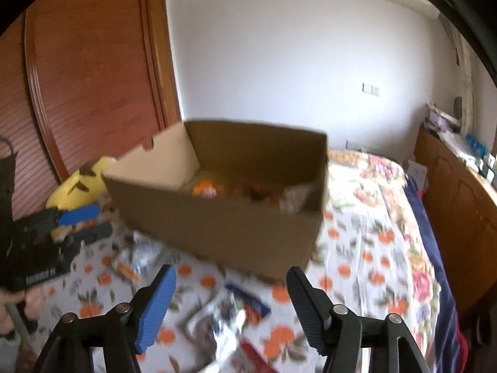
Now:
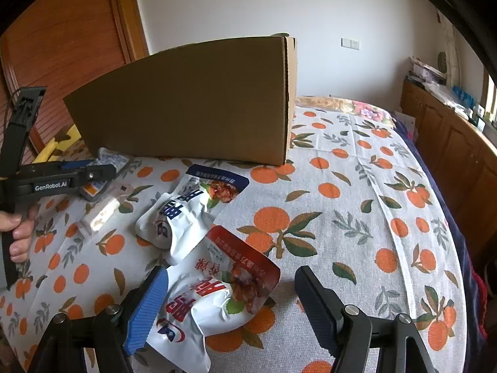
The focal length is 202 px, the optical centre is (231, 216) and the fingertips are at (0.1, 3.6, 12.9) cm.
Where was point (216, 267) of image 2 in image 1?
[244, 365]
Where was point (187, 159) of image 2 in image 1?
[221, 265]
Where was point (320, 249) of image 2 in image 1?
[310, 356]
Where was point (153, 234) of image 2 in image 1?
[200, 339]
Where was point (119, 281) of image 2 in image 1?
[174, 365]
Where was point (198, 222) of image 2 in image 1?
[234, 337]
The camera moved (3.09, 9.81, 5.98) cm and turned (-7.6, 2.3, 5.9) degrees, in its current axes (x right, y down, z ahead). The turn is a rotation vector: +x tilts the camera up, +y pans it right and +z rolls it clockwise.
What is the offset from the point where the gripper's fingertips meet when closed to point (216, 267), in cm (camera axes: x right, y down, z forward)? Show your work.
In image 1: (244, 365)
Lens distortion: too large to triangulate
Depth ≈ 12.7 cm
Right of the camera = (x - centre x) * depth / focal length = (216 - 231) * 12.7 / 202 = -0.9 cm
Down from the camera = (y - centre y) * depth / focal length = (267 - 216) * 12.7 / 202 = 3.2 cm
Offset = (right, down, depth) - fingertips = (-0.9, 3.2, 12.7) - (0.1, 3.6, 12.9) = (-1.0, -0.4, -0.2) cm
Would the fingertips close on that exact spot? yes
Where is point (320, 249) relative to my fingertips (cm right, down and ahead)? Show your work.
In image 1: (310, 356)
Lens distortion: too large to triangulate
Depth ≈ 13.0 cm
Right of the camera ≈ 6.3 cm
Down from the camera ≈ 2.3 cm
Offset = (right, down, depth) - fingertips = (6.3, 2.3, 13.0) - (0.1, 3.6, 12.9) = (6.2, -1.3, 0.1) cm
Would the fingertips close on that exact spot? no
